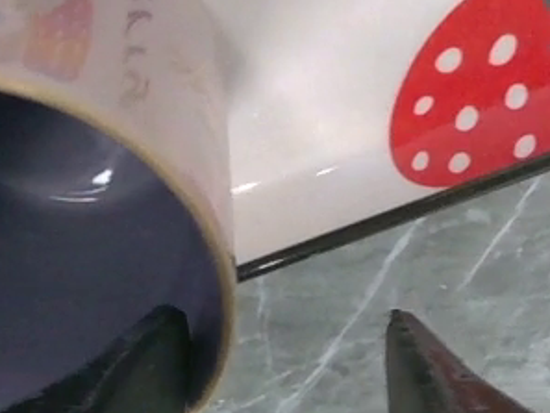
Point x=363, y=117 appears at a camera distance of 0.246 m.
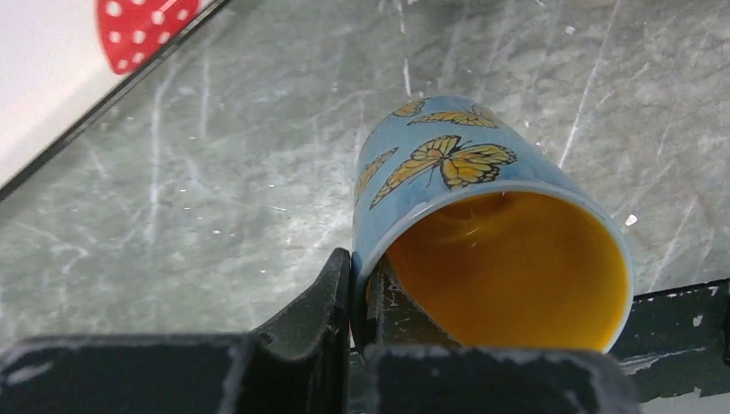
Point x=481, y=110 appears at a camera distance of 0.178 m.
